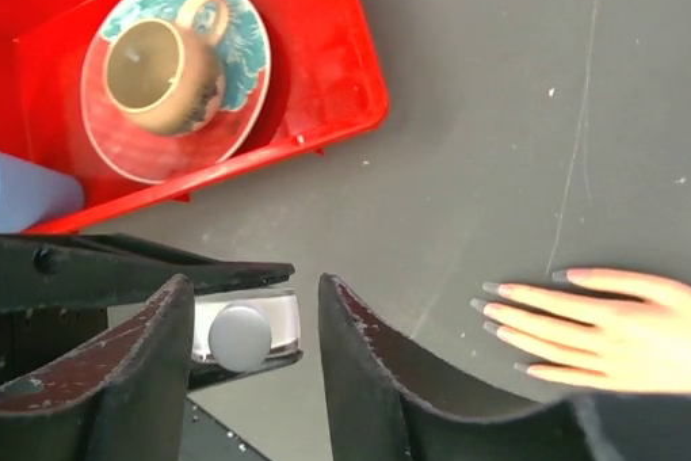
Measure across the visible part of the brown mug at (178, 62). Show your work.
Actual size: about 10.4 cm
Opposite edges: (106, 58), (222, 65)
Apparent size = sqrt((222 - 106)^2 + (65 - 58)^2) = 116 px
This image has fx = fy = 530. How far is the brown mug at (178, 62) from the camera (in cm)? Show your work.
Distance from the camera = focal length * actual size / apparent size = 530 * 10.4 / 116 = 47.5 cm
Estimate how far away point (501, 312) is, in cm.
42.0
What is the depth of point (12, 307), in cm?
14.0
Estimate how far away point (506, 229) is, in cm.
43.4
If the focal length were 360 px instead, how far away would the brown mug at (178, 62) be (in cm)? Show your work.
Distance from the camera = focal length * actual size / apparent size = 360 * 10.4 / 116 = 32.3 cm
